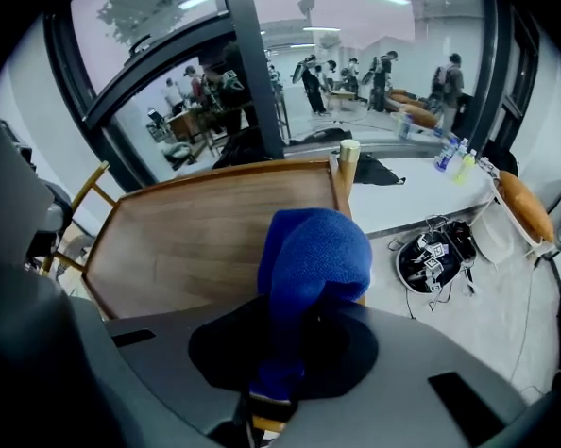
Input: If you stretched a string from the point at (168, 275) straight to the point at (198, 170), how long would it be, in millimeters? Reply in plain English.
Output: In the real scene, the point at (168, 275) and the point at (198, 170) are separated by 929 mm, point to point.
Input: If you stretched a string from the point at (244, 262) straight to the point at (329, 166), how long would it be, in millimeters? Reply in plain English.
Output: In the real scene, the point at (244, 262) and the point at (329, 166) are separated by 169 mm, point to point.
Input: If you stretched a string from the point at (400, 194) straight to the point at (298, 173), how long would it be, in millimeters? Reply in plain English.
Output: In the real scene, the point at (400, 194) and the point at (298, 173) are separated by 573 mm, point to point.
Input: Can you tell if the point at (298, 173) is more than 99 mm away from the camera?
Output: Yes
Input: Estimate how far from the lens the point at (244, 262) is. Report lengths in millimeters. Reply in plain English.
Output: The camera sees the point at (244, 262) at a depth of 143 mm.
Input: In terms of depth, which comes first from the camera: the point at (329, 166) or the point at (286, 213)? Reply in plain English.
Output: The point at (329, 166) and the point at (286, 213) differ in depth, and the closer of them is the point at (286, 213).
